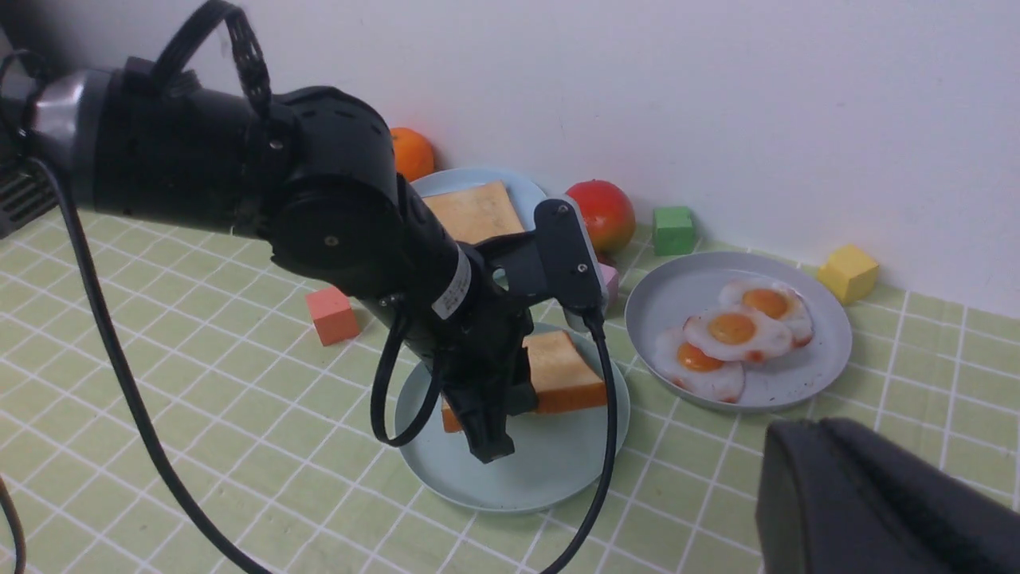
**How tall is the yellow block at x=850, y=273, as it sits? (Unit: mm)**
Its top is 36 mm up.

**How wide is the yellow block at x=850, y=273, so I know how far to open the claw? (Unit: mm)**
47 mm or so.

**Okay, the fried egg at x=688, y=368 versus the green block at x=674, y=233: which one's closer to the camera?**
The fried egg is nearer the lens.

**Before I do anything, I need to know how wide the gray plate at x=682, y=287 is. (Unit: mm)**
The gray plate at x=682, y=287: about 184 mm.

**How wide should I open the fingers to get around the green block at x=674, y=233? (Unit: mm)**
About 40 mm, judging by the image.

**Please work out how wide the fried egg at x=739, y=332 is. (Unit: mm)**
Just about 88 mm.

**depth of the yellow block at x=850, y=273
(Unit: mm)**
Around 627 mm.

